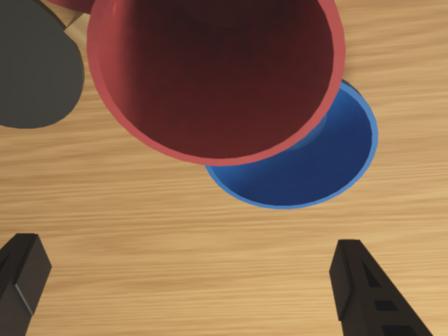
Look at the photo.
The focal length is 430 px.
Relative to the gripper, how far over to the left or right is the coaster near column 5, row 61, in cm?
Left: 10.8 cm
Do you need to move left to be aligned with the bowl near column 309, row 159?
No
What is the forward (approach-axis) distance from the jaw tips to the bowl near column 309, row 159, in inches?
About 4.9 in
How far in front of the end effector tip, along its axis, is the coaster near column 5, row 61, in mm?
About 131 mm
